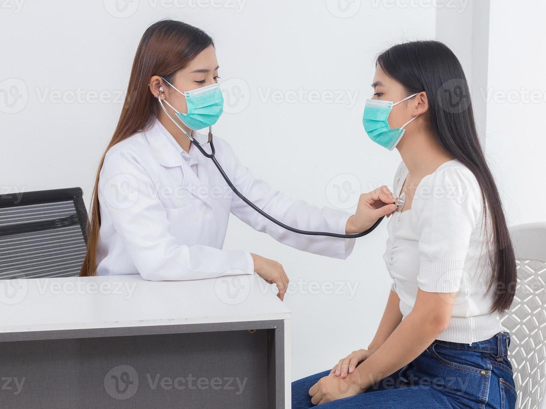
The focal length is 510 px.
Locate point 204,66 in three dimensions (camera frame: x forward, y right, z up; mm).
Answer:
(1340, -183, 365)

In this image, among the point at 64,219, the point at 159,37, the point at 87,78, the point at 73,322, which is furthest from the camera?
the point at 87,78

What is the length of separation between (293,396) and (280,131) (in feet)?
4.54

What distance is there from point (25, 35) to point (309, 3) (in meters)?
1.22

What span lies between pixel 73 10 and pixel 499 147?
76.1 inches

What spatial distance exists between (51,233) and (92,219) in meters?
0.41

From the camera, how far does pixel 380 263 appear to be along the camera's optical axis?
8.20ft

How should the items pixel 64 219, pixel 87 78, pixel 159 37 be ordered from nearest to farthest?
pixel 159 37, pixel 64 219, pixel 87 78

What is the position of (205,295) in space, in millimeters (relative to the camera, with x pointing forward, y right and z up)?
(1024, -137, -185)

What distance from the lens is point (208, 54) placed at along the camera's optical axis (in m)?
1.35

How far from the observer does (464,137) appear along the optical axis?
1.06m

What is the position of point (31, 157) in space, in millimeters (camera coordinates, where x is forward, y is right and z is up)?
(2115, -1016, 198)

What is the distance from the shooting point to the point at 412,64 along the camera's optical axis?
1.09 m

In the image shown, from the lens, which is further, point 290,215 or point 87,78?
point 87,78

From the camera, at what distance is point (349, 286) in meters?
2.49

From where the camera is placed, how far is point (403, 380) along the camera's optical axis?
1073 mm

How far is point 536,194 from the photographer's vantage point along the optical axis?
7.55 feet

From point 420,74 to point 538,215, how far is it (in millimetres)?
1560

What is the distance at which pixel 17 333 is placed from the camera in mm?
855

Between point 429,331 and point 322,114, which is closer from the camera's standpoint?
point 429,331

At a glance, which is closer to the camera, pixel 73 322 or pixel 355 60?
pixel 73 322

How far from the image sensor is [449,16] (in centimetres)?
245

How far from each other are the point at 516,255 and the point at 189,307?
751 mm
